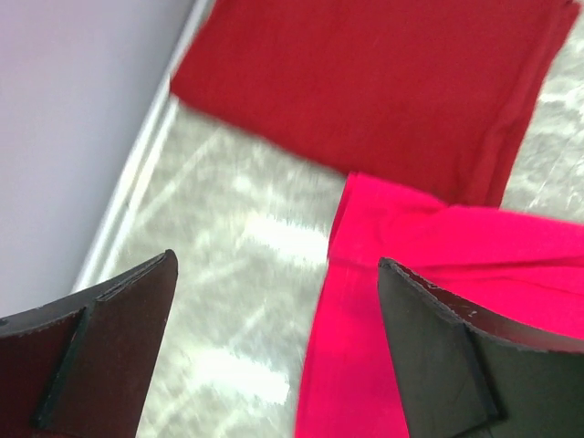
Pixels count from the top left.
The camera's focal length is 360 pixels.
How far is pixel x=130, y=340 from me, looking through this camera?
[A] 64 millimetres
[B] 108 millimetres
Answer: [B] 108 millimetres
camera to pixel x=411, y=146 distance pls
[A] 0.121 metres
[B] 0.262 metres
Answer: [B] 0.262 metres
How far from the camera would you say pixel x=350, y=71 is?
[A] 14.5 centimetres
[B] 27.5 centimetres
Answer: [B] 27.5 centimetres
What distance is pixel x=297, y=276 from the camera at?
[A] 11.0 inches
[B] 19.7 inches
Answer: [A] 11.0 inches
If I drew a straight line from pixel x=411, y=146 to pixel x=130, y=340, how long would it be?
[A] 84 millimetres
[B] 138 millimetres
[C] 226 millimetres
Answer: [C] 226 millimetres
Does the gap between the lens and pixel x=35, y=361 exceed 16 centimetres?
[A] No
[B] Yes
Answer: [A] No
